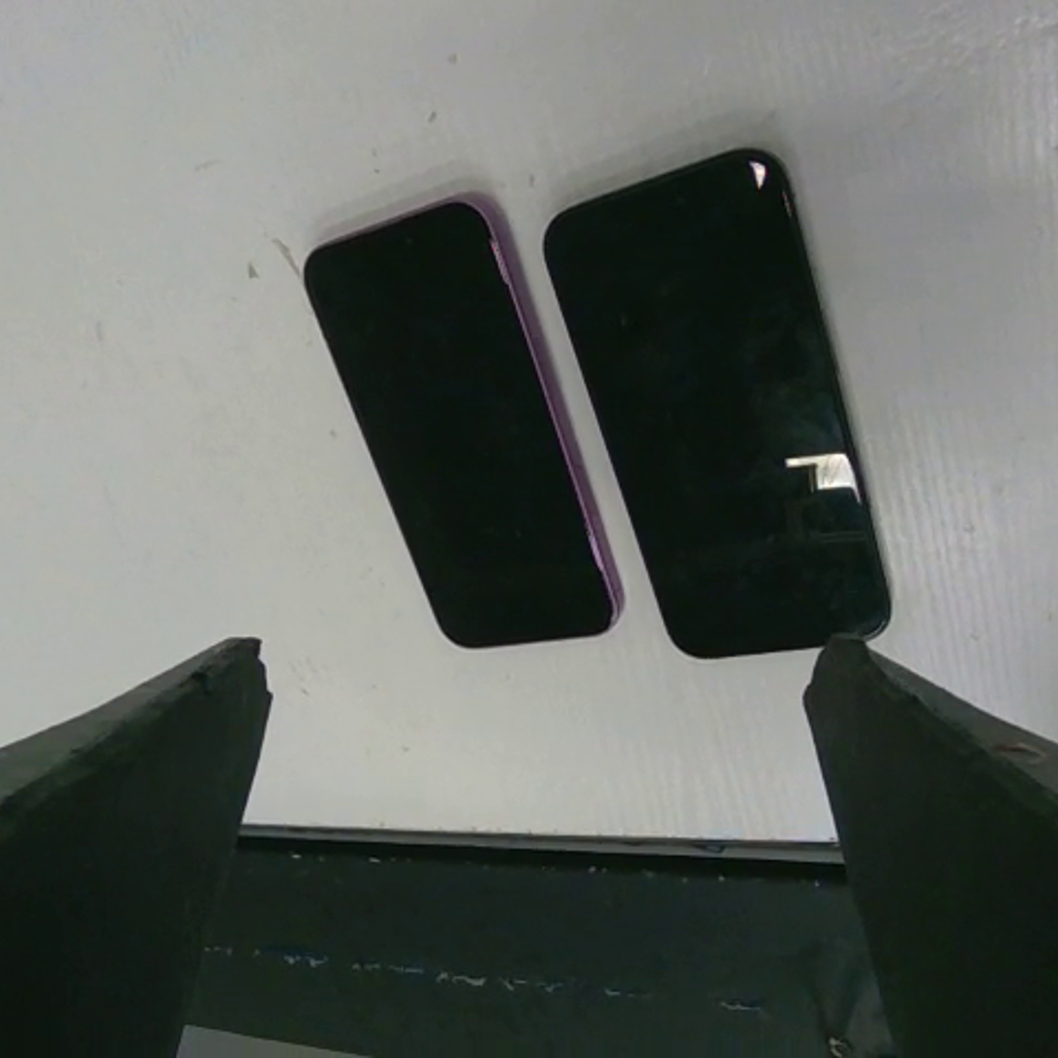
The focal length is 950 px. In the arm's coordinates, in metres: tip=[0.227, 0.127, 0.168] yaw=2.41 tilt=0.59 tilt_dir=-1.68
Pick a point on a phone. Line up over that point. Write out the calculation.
Phone: pixel (682, 276)
Spot straight below the gripper: (731, 406)
Error right in the image: about -0.016 m
Error up in the image: about 0.036 m
Image right, in the arm's axes = (cos(yaw), sin(yaw)) = (cos(2.41), sin(2.41)) = (-0.744, 0.668)
Image up, in the arm's axes = (-sin(yaw), cos(yaw)) = (-0.668, -0.744)
Move = error right * image right + error up * image up = -0.016 * (-0.744, 0.668) + 0.036 * (-0.668, -0.744) = (-0.012, -0.037) m
New position = tip + move = (0.227, 0.127) + (-0.012, -0.037) = (0.215, 0.090) m
Distance to move = sqrt((-0.012)^2 + (-0.037)^2) = 0.039 m
Lined up before moving (within 0.02 m)? 0.039 >= 0.02, so no
